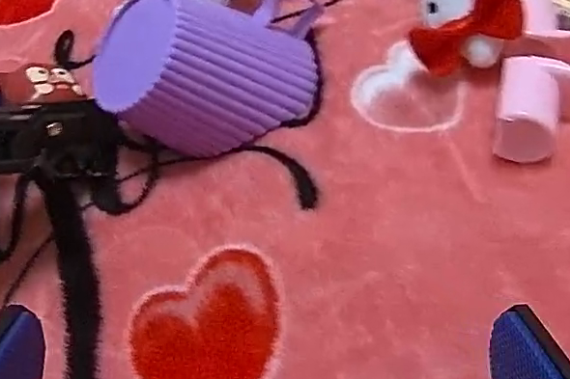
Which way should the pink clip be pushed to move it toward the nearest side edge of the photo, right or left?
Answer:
right
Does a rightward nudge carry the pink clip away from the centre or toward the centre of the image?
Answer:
away from the centre
